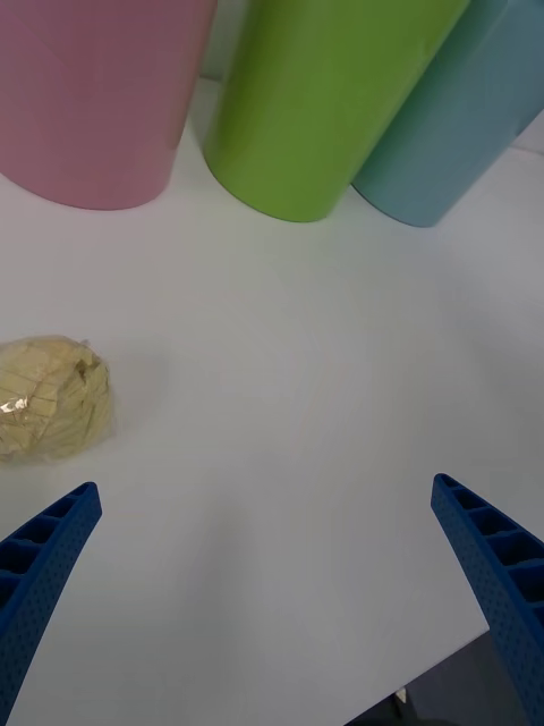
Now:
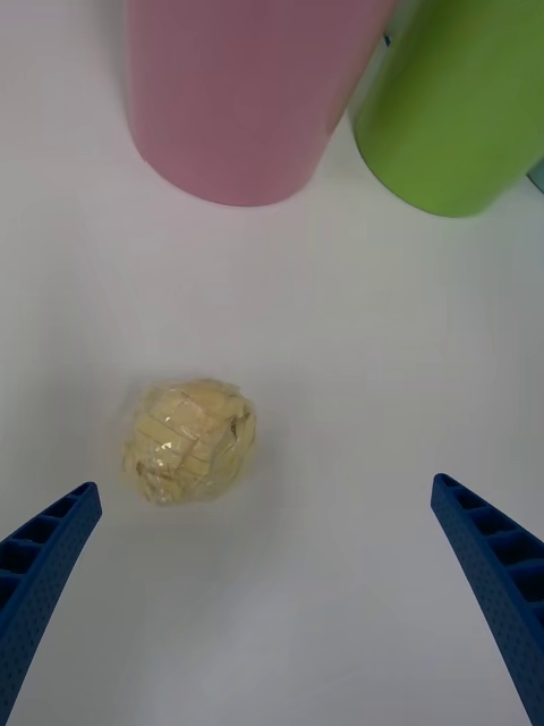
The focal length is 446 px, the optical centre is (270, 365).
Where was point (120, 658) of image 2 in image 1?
out of view
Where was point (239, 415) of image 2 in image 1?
[88, 363]
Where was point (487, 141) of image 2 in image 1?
[309, 150]
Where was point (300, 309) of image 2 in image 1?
[159, 293]
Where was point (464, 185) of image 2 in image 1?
[300, 191]
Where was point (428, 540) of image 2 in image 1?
[293, 481]
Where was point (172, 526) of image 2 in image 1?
[28, 486]
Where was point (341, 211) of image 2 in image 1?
[196, 216]
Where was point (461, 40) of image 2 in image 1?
[271, 67]
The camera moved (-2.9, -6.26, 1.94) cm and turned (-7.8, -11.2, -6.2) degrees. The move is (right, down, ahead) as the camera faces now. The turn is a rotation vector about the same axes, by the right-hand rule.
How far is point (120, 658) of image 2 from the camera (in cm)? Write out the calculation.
Match in image 1: out of view, so can't triangulate
Estimated depth ≈ 19.2 cm
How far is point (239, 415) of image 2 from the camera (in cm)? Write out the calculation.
Match in image 1: (88, 363)
Lens distortion: small
Corrected for the turn = (88, 363) rotated by (7.8, 11.2, 6.2) degrees = (186, 289)
Disparity in y = 289 − 415 = -126 px
Pixels from centre = 289 − 365 = -76 px
Depth = (focal length × move down − pixels from centre × move ahead) ÷ disparity = (446 × (-6.26) − (-76) × 1.94) ÷ (-126) = (-2791.96 − (-147.44)) ÷ (-126) = -2644.52 ÷ (-126) = 21.0 cm
